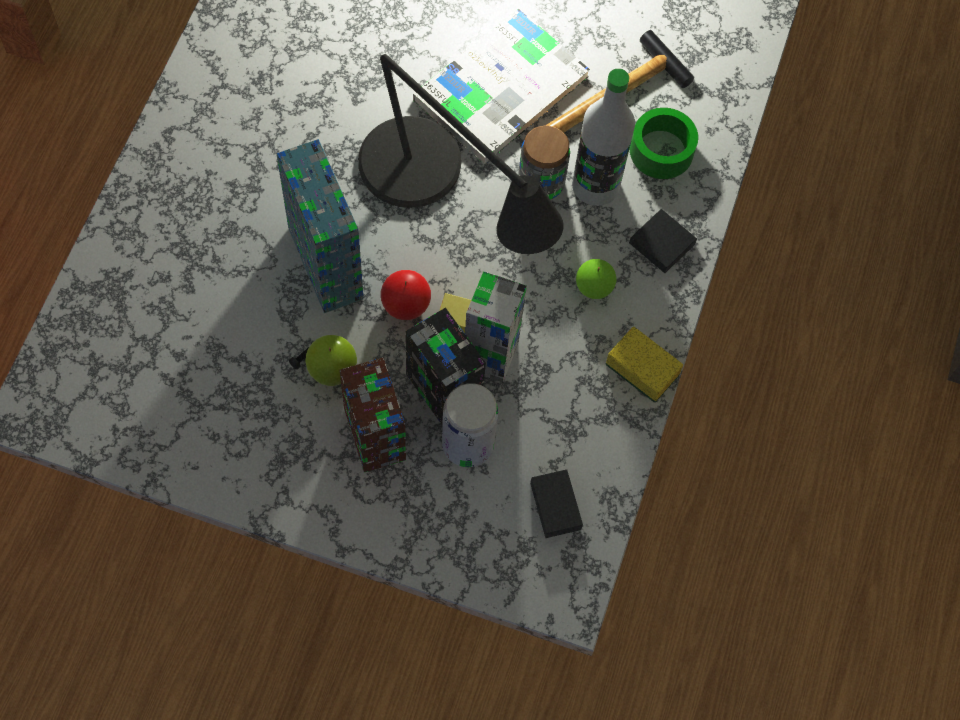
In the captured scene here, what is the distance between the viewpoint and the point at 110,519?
9.868 feet

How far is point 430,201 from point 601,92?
33.7 cm

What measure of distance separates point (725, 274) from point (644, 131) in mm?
860

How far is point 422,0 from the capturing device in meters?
2.576

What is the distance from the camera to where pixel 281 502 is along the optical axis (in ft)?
7.289

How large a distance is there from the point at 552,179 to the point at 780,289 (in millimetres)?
1040

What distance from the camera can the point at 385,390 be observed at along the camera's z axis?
2.135 m

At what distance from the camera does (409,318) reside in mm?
2310

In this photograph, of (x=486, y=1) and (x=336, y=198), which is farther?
(x=486, y=1)

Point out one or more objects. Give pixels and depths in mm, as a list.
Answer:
- jar (546, 158): 2335 mm
- hammer (636, 78): 2502 mm

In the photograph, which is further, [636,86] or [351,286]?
[636,86]

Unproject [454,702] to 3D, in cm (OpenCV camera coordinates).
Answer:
(-4.8, 63.9, 289.2)

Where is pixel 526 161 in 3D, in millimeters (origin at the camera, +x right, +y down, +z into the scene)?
(71, -301, 2352)

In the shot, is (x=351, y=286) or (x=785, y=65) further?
(x=785, y=65)

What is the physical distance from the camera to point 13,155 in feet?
10.890

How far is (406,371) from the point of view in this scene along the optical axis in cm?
229.4

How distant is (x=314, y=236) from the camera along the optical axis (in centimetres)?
214.0

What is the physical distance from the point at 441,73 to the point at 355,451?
65.1cm
